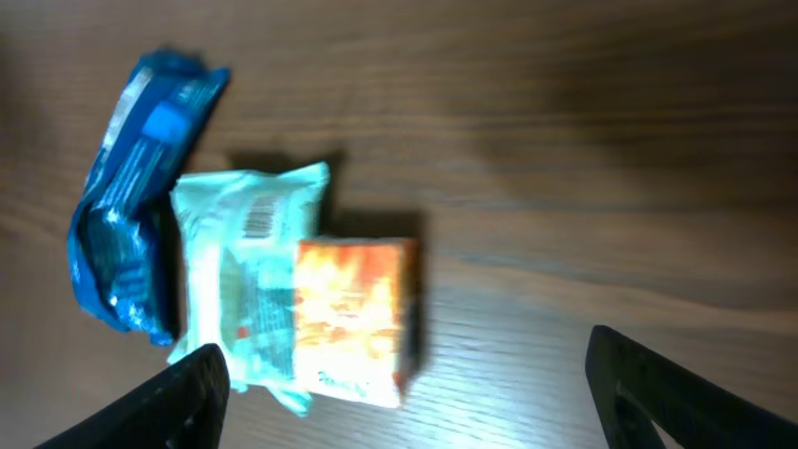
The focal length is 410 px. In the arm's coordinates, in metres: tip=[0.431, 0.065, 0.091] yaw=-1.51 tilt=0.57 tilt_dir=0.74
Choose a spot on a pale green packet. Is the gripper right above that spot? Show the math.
Pale green packet: at (245, 211)
Spot straight below the gripper: (476, 300)
Offset right in the image ≈ -0.100 m
Offset up in the image ≈ 0.040 m
Image right, in the arm's axes = (cos(yaw), sin(yaw)) = (cos(-1.51), sin(-1.51)) = (0.061, -0.998)
Image up, in the arm's axes = (-sin(yaw), cos(yaw)) = (0.998, 0.061)
Move = offset right · image right + offset up · image up = -0.100 · (0.061, -0.998) + 0.040 · (0.998, 0.061) = (0.034, 0.102) m
Target = tip + move = (0.431, 0.065) + (0.034, 0.102) = (0.465, 0.167) m
Distance to move = √(0.034² + 0.102²) = 0.108 m
Lined up (within 0.02 m)? 0.108 ≥ 0.02, so no
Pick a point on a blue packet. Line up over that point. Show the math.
Blue packet: at (172, 89)
Spot straight below the gripper: (476, 300)
Offset right in the image ≈ -0.163 m
Offset up in the image ≈ 0.109 m
Image right, in the arm's axes = (cos(yaw), sin(yaw)) = (cos(-1.51), sin(-1.51)) = (0.061, -0.998)
Image up, in the arm's axes = (-sin(yaw), cos(yaw)) = (0.998, 0.061)
Move = offset right · image right + offset up · image up = -0.163 · (0.061, -0.998) + 0.109 · (0.998, 0.061) = (0.099, 0.169) m
Target = tip + move = (0.431, 0.065) + (0.099, 0.169) = (0.530, 0.234) m
Distance to move = √(0.099² + 0.169²) = 0.196 m
Lined up already (within 0.02 m)? 0.196 ≥ 0.02, so no
